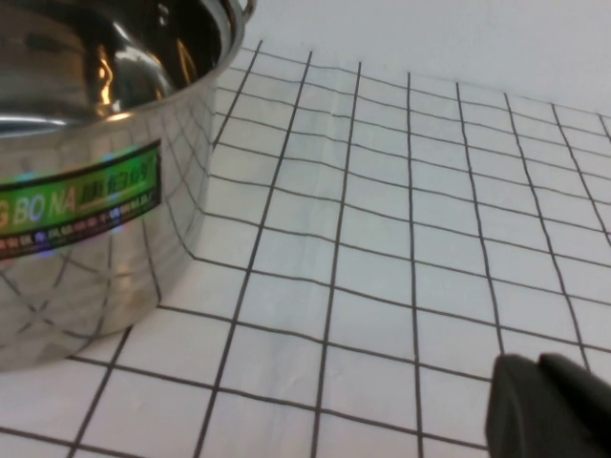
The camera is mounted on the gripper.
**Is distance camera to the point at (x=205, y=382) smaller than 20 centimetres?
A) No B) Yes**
A

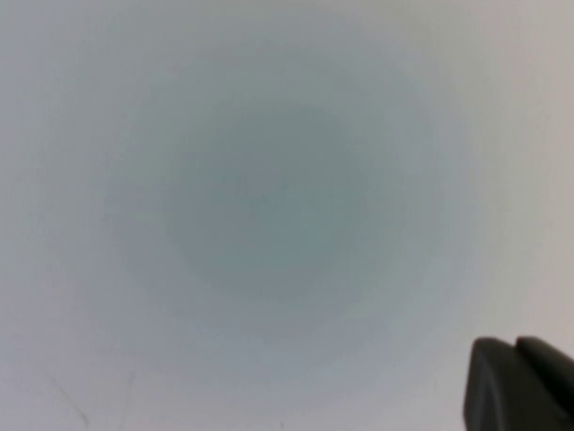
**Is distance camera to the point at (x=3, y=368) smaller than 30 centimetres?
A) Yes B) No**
B

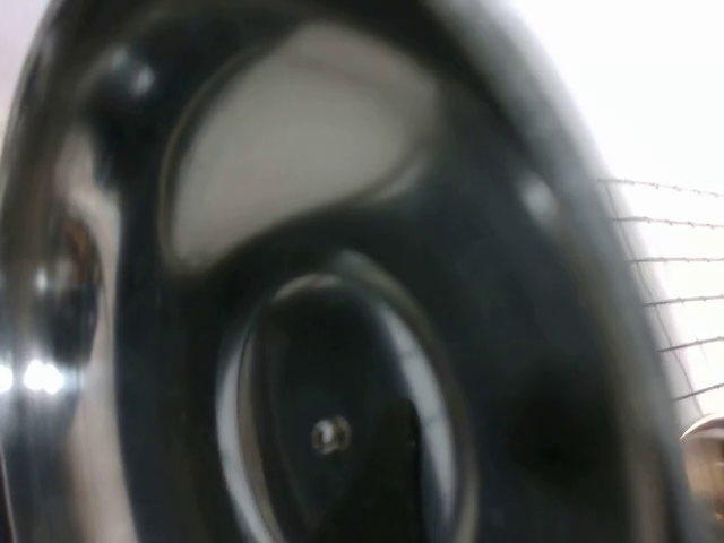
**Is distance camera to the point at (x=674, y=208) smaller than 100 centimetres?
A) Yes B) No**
A

